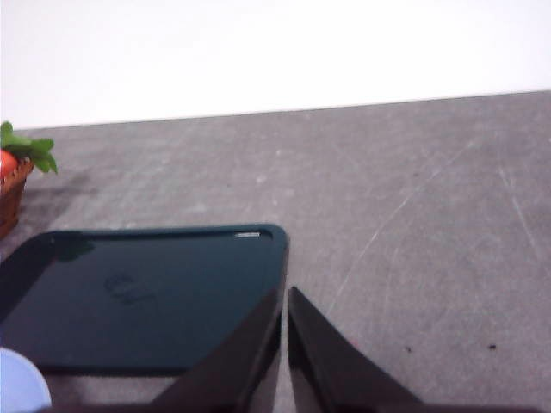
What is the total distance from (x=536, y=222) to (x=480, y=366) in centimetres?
18.5

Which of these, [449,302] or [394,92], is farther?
[394,92]

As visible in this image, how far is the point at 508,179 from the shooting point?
1.419 ft

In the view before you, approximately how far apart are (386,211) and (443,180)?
93 mm

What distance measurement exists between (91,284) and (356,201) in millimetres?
271

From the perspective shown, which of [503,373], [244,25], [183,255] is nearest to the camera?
[503,373]

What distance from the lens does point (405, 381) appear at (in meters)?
0.238

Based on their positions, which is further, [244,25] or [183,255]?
[244,25]

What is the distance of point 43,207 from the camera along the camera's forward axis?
1.574ft

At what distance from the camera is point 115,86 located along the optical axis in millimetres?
728

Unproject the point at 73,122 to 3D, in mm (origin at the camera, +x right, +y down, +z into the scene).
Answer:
(-412, -164, 771)

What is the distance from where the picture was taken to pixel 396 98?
70.1 centimetres

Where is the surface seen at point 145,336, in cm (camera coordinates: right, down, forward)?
(-9.8, 9.5, 28.1)

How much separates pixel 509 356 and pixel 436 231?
139mm

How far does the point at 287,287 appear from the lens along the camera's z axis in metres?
0.318

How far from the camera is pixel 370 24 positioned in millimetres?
642

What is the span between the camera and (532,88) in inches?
26.64

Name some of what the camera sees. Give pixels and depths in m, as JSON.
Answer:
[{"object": "plate", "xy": [18, 383], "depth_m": 0.248}]
